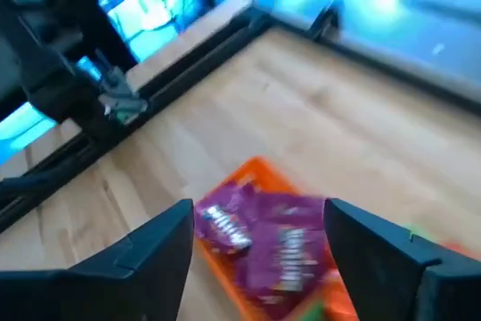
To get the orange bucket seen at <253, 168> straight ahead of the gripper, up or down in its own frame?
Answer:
down
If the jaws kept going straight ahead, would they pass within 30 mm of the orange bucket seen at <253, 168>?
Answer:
no
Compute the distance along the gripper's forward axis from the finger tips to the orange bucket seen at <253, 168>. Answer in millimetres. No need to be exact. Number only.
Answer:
209
